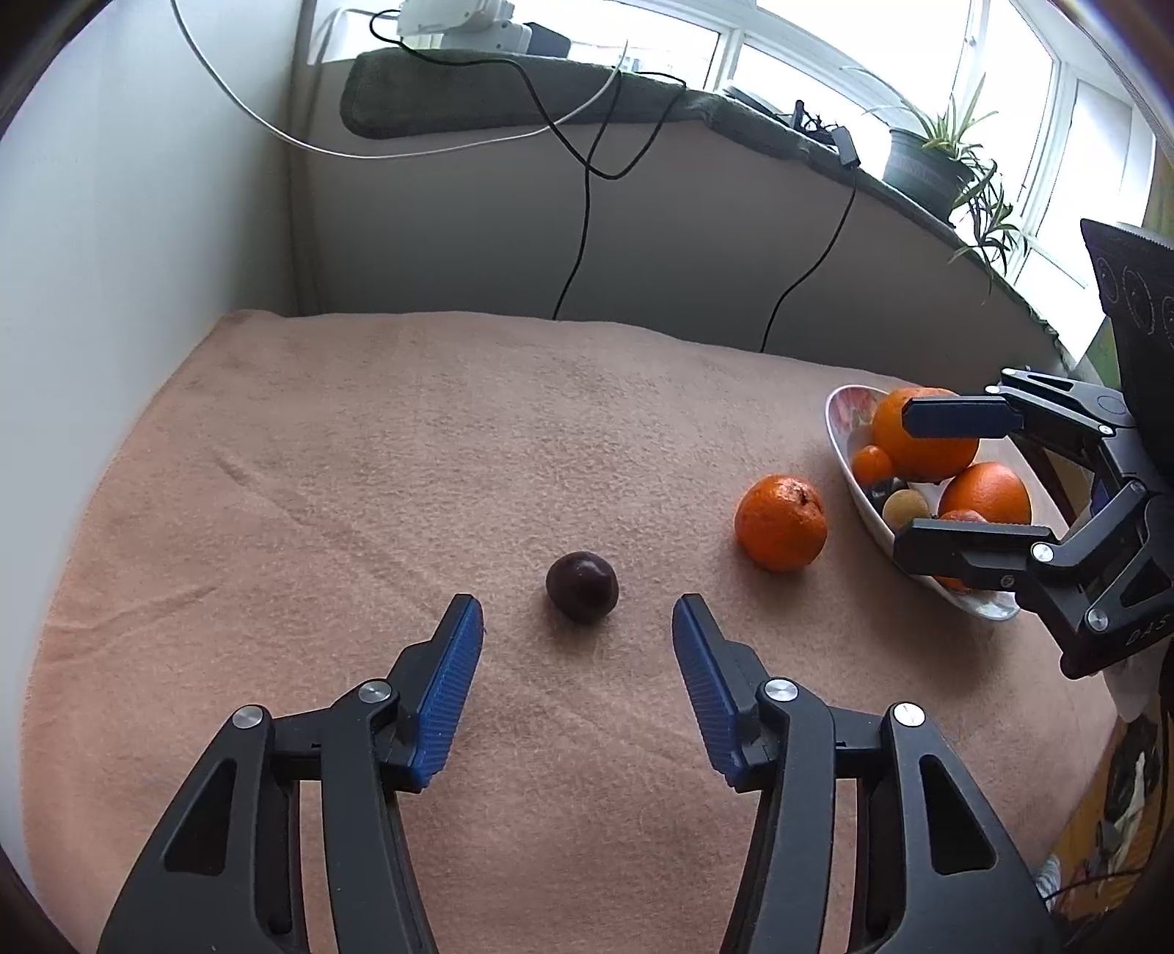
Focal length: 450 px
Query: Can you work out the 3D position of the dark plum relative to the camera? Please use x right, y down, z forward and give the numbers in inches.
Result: [0.0, 1.2, 5.6]
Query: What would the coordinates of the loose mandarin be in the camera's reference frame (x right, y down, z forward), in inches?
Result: [3.1, 0.5, 6.4]
